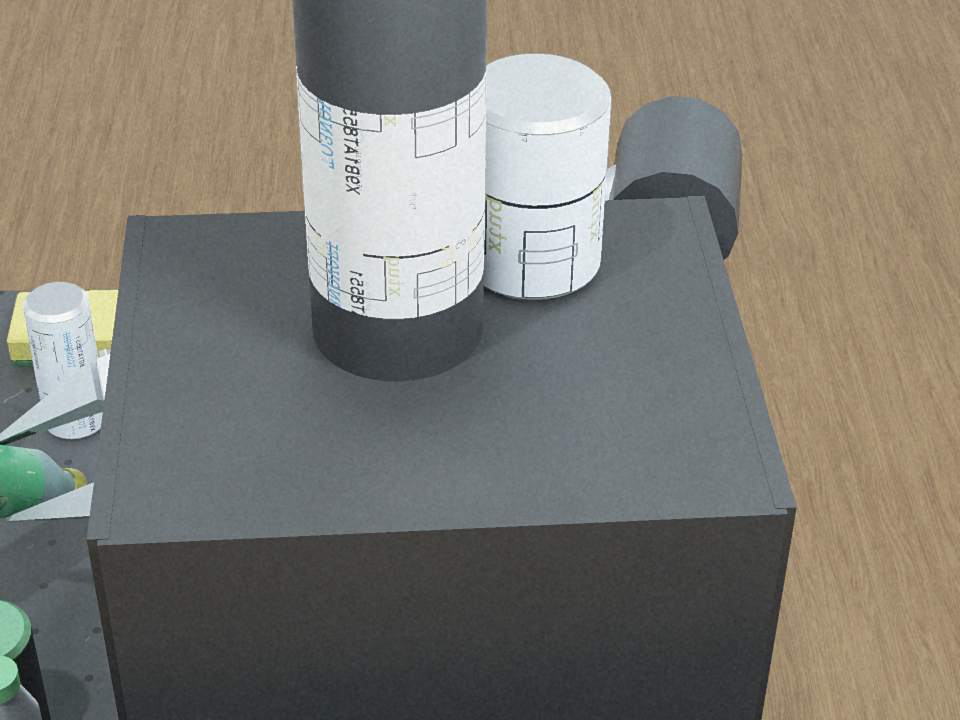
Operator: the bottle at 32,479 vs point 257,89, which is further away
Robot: I'd go with point 257,89.
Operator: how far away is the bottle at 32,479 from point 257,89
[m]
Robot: Somewhere around 2.44 m.
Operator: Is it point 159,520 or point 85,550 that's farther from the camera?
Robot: Point 85,550 sits farther back.
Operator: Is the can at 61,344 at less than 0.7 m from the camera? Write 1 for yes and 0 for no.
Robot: 0
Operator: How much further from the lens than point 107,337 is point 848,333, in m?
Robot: 1.49 m, approximately.
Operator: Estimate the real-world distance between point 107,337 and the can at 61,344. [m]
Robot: 0.13 m
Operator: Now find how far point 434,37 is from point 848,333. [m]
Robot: roughly 2.41 m
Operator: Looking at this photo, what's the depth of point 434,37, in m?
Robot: That's 0.80 m.
